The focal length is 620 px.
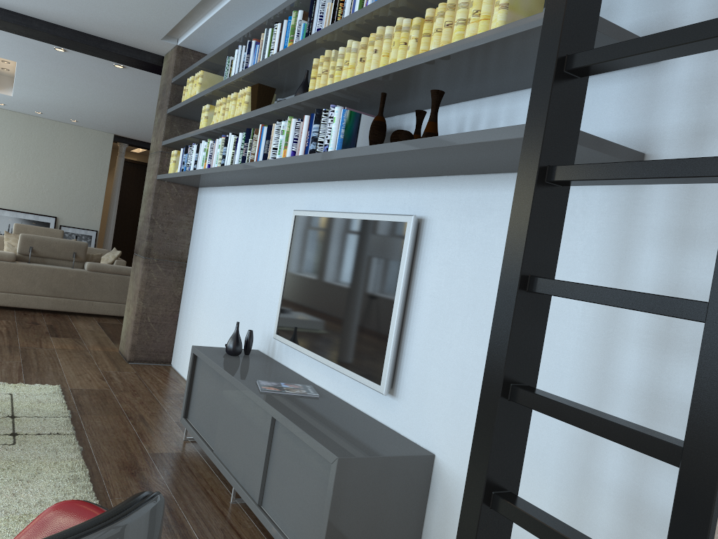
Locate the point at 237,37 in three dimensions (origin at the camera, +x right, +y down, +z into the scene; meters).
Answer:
(-0.82, -1.56, 4.18)

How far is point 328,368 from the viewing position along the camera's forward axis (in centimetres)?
335

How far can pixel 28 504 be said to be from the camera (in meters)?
2.76

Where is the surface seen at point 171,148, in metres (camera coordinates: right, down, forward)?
(-1.76, -1.13, 5.83)

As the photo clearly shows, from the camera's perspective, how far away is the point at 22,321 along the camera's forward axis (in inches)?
277

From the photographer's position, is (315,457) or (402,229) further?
(402,229)

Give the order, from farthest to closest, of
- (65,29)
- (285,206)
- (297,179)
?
(65,29), (285,206), (297,179)

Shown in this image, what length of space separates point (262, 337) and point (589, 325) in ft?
8.62

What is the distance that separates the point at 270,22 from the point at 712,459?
3.44 metres

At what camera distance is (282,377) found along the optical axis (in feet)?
11.4

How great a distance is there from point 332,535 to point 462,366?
0.80m

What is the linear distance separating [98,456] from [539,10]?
314 cm

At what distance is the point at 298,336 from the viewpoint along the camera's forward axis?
357 cm

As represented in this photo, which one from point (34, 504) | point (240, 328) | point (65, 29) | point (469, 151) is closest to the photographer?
point (469, 151)

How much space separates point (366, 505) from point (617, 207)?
140cm

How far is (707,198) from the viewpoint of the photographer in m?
1.68

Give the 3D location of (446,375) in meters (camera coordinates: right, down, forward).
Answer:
(0.35, 0.43, 2.50)

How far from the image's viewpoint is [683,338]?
1684 mm

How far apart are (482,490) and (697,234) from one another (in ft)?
2.96

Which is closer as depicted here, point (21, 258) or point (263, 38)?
point (263, 38)

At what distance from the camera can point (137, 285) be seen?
5.90 metres

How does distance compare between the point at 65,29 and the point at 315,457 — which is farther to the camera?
the point at 65,29

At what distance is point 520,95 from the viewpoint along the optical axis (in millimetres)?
2346
